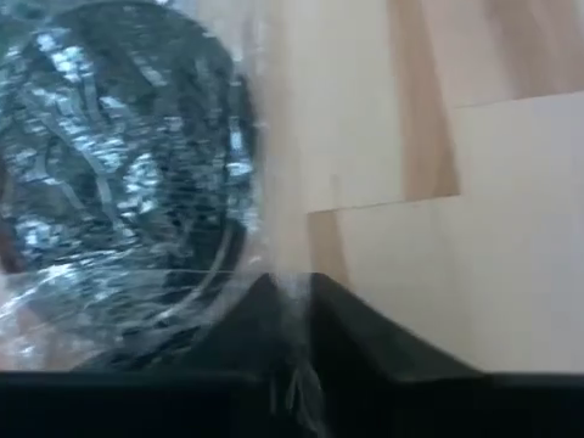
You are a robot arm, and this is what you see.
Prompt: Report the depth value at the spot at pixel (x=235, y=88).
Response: 120 mm

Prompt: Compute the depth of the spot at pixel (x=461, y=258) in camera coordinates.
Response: 106 mm

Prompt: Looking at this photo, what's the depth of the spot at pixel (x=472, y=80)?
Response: 114 mm

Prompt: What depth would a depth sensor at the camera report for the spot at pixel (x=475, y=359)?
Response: 102 mm

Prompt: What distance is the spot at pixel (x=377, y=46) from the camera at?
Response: 117 mm

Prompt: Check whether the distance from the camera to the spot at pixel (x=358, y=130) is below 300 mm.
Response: yes

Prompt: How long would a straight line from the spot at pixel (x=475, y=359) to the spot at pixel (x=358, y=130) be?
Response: 67 mm

